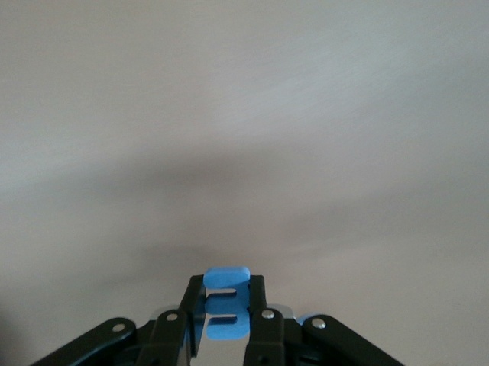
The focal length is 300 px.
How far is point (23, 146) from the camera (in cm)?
22.1
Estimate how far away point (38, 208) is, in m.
0.229
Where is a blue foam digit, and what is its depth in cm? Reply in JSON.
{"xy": [233, 327], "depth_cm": 14.5}
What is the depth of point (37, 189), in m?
0.227
